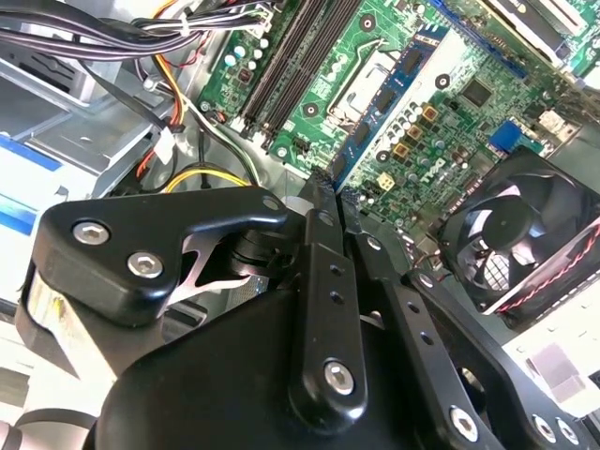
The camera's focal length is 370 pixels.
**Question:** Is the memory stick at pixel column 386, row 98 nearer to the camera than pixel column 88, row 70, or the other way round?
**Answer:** The memory stick at pixel column 386, row 98 is closer to the camera.

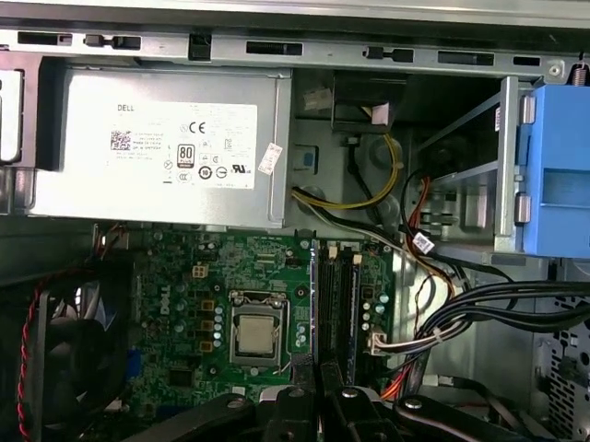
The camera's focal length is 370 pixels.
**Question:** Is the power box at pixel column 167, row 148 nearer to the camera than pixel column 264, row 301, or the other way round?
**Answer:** The power box at pixel column 167, row 148 is closer to the camera.

